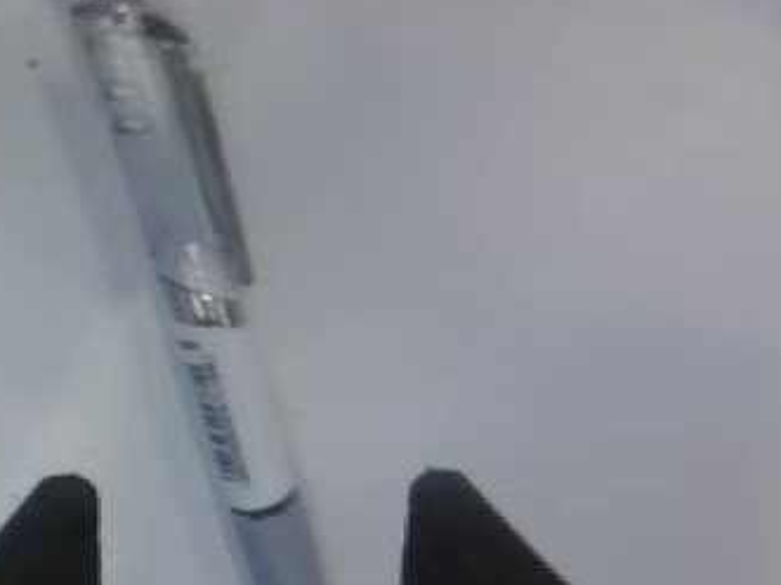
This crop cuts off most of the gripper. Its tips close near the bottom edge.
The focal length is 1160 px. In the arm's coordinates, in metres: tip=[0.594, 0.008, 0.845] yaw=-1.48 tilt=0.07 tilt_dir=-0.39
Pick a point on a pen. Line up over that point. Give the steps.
Pen: pixel (140, 53)
Going straight down, the gripper lands at: (236, 339)
Gap right in the picture ≈ -0.014 m
Gap up in the picture ≈ 0.043 m
Picture right, in the arm's axes = (cos(yaw), sin(yaw)) = (cos(-1.48), sin(-1.48)) = (0.091, -0.996)
Picture up, in the arm's axes = (-sin(yaw), cos(yaw)) = (0.996, 0.091)
Move = gap right * picture right + gap up * picture up = -0.014 * (0.091, -0.996) + 0.043 * (0.996, 0.091) = (0.042, 0.018) m
New position = tip + move = (0.594, 0.008) + (0.042, 0.018) = (0.636, 0.026) m
Length of the move = sqrt(0.042^2 + 0.018^2) = 0.046 m
Already lined up (within 0.02 m)? 0.046 >= 0.02, so no
